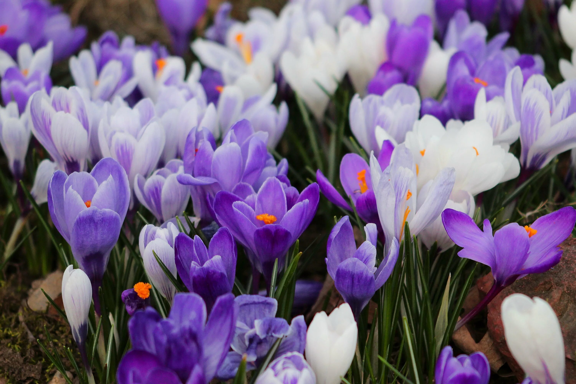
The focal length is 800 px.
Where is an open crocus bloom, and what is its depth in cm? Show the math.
Position in the image: (268, 221)
Endpoints: (232, 235), (318, 199)
Size in the image = √((318 − 232)² + (235 − 199)²) = 93 px
Real size ≈ 4.5 cm
Depth = focal length × real size ÷ size in the image = 800 × 4.5 ÷ 93 = 38.7 cm
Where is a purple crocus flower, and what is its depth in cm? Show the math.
Position in the image: (90, 214)
Endpoints: (93, 168), (97, 312)
Size in the image = √((97 − 93)² + (312 − 168)²) = 144 px
Real size ≈ 6.8 cm
Depth = focal length × real size ÷ size in the image = 800 × 6.8 ÷ 144 = 37.8 cm
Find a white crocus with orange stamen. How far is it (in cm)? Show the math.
Position in the image: (408, 195)
Endpoints: (404, 145), (411, 233)
Size in the image = √((411 − 404)² + (233 − 145)²) = 88 px
Real size ≈ 4.2 cm
Depth = focal length × real size ÷ size in the image = 800 × 4.2 ÷ 88 = 38.2 cm
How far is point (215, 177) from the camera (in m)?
0.400
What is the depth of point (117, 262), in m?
0.436
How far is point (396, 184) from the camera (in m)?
0.372
